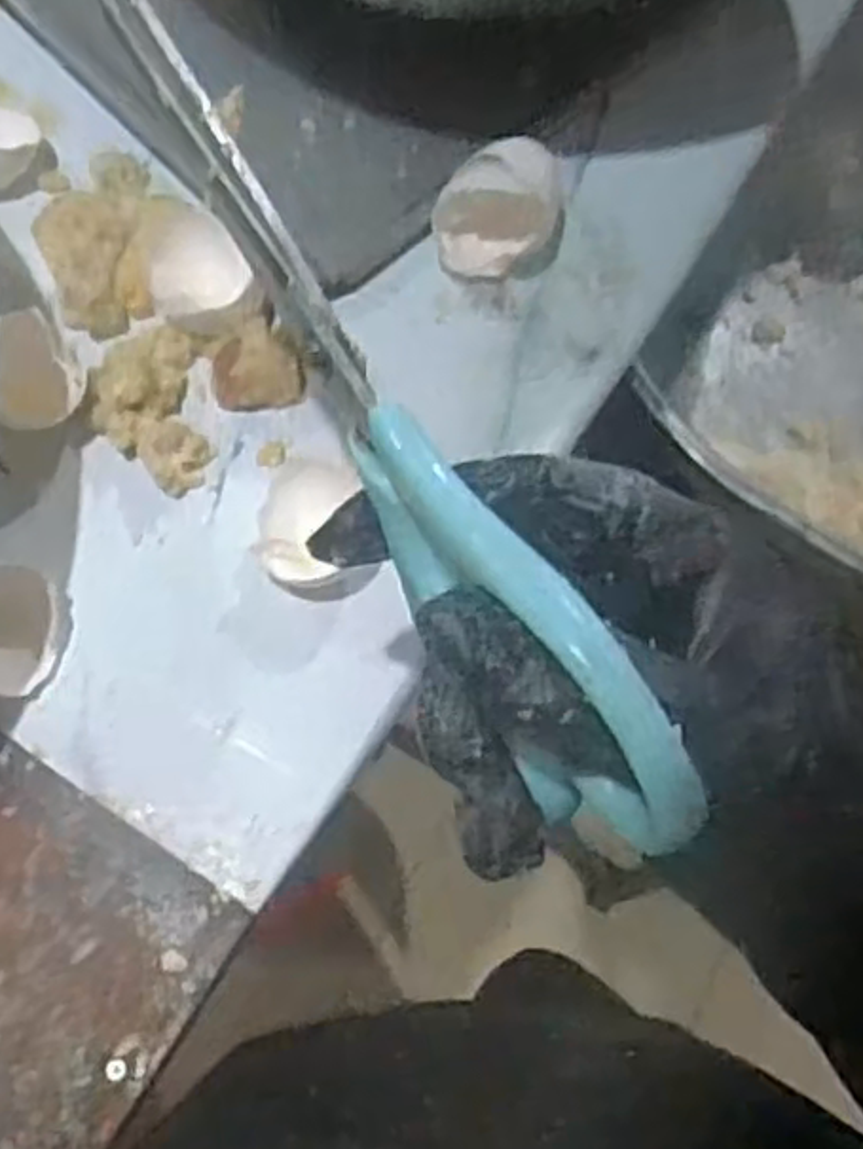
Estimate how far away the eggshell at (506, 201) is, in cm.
42.7
